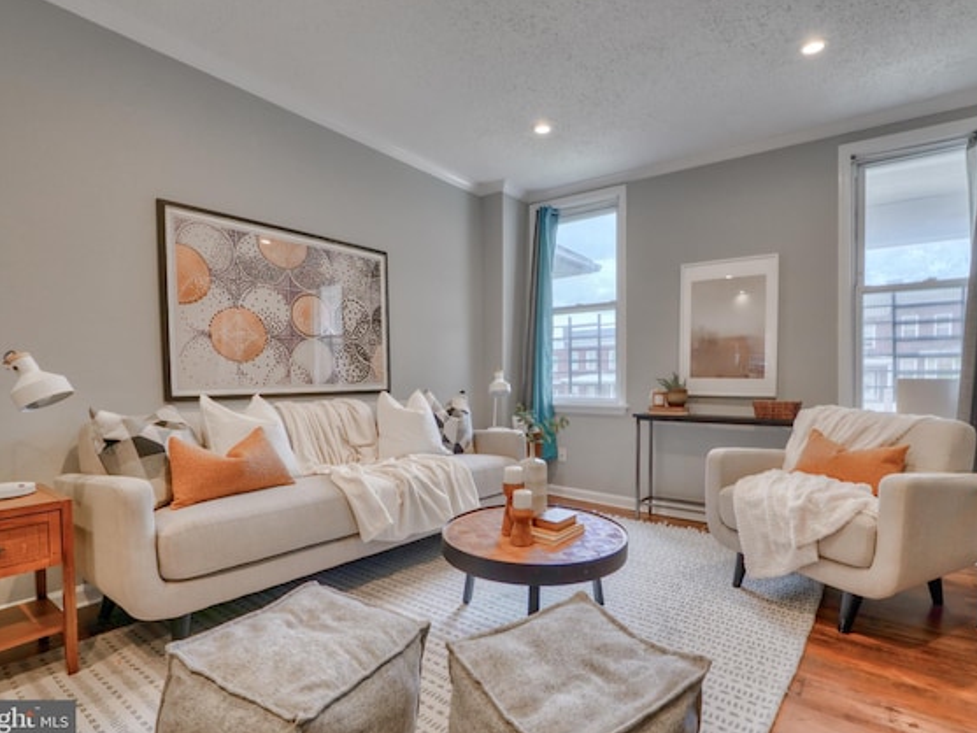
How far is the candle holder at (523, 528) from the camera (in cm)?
190.3
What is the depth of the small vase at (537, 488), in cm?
209.8
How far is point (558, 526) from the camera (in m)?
1.98
